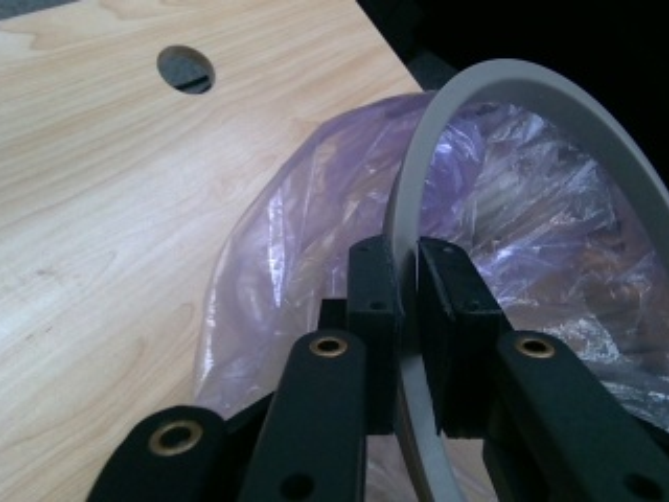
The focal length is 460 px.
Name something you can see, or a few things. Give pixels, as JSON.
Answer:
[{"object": "smooth matt grey ring", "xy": [592, 116]}]

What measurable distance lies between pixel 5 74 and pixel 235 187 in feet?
0.582

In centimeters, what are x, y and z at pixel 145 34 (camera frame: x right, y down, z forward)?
(-16.3, -18.7, 40.1)

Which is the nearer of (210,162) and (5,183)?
(5,183)

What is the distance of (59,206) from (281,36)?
0.274 metres

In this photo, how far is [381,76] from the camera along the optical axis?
52.6cm

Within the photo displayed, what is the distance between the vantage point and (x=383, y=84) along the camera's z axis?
52.2 centimetres

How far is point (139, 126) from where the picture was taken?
374 mm

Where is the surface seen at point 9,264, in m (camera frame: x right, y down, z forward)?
(-0.210, 0.009, 0.306)

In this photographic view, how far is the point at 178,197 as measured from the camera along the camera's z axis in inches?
14.61

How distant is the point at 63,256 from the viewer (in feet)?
1.055

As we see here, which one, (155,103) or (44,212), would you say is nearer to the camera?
(44,212)

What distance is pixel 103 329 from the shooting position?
0.319m

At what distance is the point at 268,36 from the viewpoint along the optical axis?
465mm

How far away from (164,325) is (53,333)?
0.221 feet

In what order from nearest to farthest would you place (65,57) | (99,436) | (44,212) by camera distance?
(99,436) < (44,212) < (65,57)

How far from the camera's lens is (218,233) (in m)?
0.377

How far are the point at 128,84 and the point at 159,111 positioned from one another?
0.031 metres
